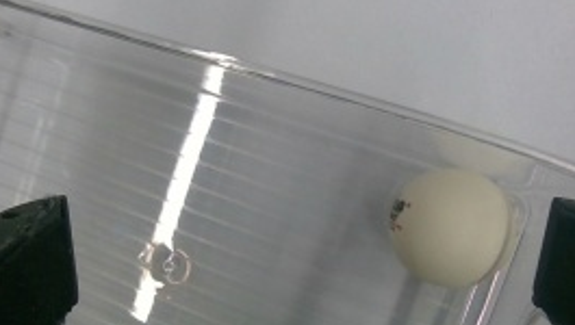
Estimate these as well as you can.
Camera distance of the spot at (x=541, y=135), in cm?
18.8 cm, roughly.
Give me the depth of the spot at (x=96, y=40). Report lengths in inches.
About 8.7 in from the camera.
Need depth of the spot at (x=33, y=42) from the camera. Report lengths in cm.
Roughly 22.7 cm.
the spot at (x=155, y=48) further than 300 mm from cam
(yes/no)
no
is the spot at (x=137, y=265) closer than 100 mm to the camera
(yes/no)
no
